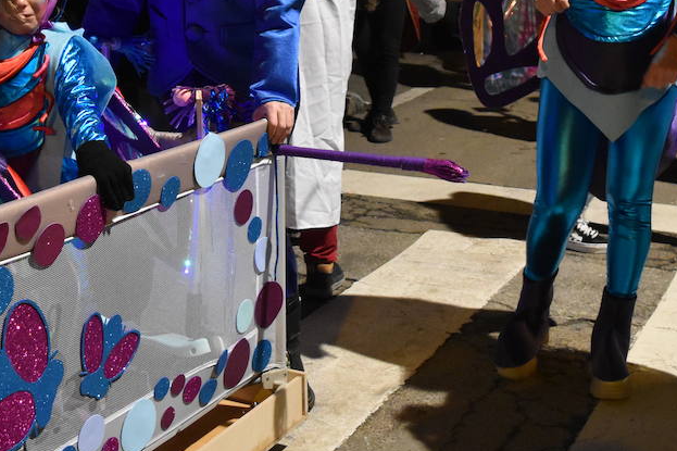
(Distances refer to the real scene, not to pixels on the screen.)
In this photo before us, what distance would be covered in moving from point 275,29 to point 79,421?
135 centimetres

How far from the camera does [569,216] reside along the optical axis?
12.7ft

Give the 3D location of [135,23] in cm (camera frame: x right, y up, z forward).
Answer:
(-65, 64, 366)

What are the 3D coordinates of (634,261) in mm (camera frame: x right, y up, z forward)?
(941, -112, 3752)

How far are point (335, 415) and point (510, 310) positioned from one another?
1253mm

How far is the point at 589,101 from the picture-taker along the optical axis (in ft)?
11.9

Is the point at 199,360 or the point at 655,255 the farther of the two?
the point at 655,255

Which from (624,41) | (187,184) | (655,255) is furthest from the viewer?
(655,255)

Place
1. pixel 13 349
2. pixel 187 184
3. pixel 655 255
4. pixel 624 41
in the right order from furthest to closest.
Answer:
1. pixel 655 255
2. pixel 624 41
3. pixel 187 184
4. pixel 13 349

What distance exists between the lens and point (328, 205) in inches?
184

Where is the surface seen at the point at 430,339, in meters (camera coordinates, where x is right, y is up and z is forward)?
(0.35, -0.43, 4.49)

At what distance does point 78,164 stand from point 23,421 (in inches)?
24.1

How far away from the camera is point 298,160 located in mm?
4584

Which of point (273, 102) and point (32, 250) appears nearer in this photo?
point (32, 250)

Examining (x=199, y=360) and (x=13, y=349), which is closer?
(x=13, y=349)

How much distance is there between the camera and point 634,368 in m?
4.22

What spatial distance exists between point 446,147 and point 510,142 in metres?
0.51

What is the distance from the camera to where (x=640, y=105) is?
3591 millimetres

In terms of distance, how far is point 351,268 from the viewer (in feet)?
17.4

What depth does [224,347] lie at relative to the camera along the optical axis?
126 inches

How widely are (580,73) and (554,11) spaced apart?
21 cm

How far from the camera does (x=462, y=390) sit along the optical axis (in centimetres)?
405

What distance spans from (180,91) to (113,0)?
43cm
